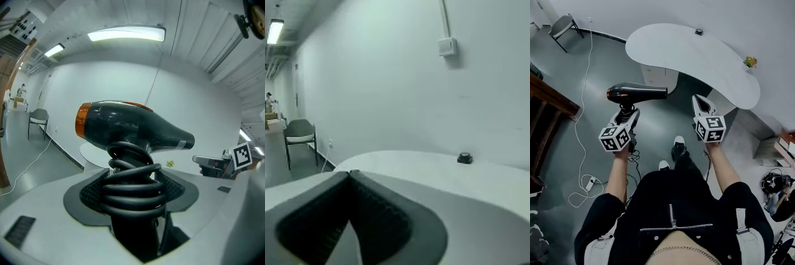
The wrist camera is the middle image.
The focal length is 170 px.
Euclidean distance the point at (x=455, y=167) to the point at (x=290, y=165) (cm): 250.4
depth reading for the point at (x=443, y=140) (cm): 104.5
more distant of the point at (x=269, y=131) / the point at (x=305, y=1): point at (x=269, y=131)
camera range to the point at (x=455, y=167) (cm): 86.7
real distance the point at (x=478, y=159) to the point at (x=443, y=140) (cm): 22.7
